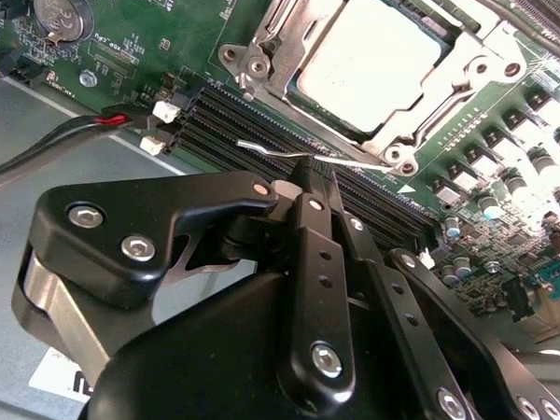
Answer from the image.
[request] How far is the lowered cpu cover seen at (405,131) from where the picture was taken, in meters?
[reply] 0.154
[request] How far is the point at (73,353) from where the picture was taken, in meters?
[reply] 0.070
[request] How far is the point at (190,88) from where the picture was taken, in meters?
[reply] 0.151
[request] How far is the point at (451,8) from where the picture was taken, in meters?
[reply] 0.127
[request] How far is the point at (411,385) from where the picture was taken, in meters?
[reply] 0.068
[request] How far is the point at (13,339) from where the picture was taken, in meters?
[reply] 0.110
